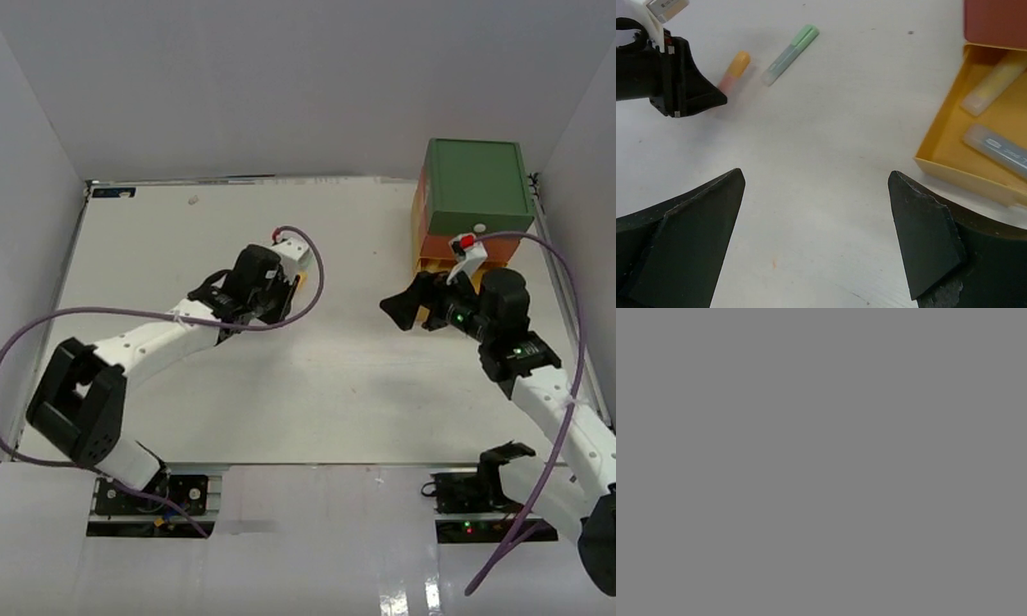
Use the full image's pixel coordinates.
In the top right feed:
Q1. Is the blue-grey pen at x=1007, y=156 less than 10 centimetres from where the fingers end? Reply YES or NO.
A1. NO

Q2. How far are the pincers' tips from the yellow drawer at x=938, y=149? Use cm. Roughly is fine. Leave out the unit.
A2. 19

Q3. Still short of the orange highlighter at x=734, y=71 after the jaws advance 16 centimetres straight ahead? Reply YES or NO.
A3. YES

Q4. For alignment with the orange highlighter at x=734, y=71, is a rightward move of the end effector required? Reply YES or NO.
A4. NO

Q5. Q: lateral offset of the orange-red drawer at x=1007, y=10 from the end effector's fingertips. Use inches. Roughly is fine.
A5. right by 5

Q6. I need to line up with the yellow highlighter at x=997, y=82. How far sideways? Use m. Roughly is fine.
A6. right by 0.18

